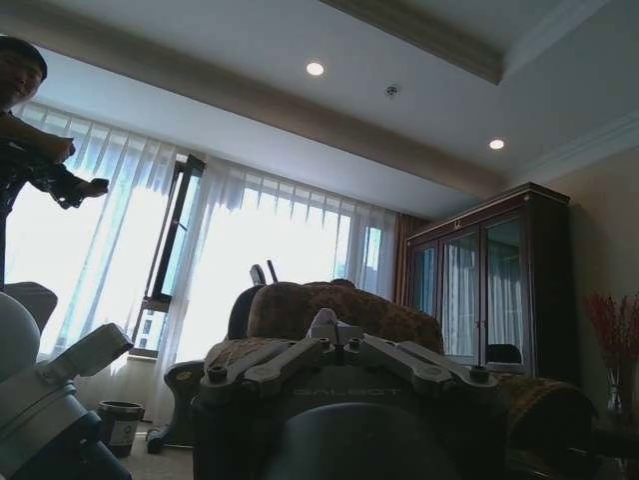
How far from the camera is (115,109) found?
124.44 inches

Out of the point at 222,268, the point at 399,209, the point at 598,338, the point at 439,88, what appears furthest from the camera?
the point at 399,209

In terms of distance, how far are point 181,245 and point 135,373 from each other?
1135 mm

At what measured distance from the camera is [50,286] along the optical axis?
10.102ft

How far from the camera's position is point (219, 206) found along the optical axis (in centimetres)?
371.9

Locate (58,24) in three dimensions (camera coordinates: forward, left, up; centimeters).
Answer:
(255.4, 169.2, 144.0)

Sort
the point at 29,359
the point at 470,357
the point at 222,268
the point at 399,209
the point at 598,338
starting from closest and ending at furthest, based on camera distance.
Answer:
the point at 29,359, the point at 598,338, the point at 470,357, the point at 222,268, the point at 399,209

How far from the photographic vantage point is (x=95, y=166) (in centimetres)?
336.7

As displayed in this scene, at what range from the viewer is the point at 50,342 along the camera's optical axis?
300.5cm

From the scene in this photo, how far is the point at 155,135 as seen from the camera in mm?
3485

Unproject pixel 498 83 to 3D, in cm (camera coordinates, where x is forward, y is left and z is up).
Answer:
(257.6, -122.1, 105.8)

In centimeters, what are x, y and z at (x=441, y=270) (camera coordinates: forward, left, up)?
(361.9, -117.6, -25.7)

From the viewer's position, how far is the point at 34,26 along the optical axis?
8.216ft

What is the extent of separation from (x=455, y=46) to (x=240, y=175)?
7.313ft

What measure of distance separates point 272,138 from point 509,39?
5.906ft

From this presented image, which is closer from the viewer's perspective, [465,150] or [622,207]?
[622,207]

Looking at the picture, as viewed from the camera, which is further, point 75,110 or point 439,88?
point 75,110

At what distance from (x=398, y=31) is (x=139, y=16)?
163.4 centimetres

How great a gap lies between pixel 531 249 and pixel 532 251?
1.6 centimetres

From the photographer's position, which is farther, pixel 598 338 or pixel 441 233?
pixel 441 233

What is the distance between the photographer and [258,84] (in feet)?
9.631

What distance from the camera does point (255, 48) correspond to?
2580 millimetres

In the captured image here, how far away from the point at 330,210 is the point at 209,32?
2121 mm
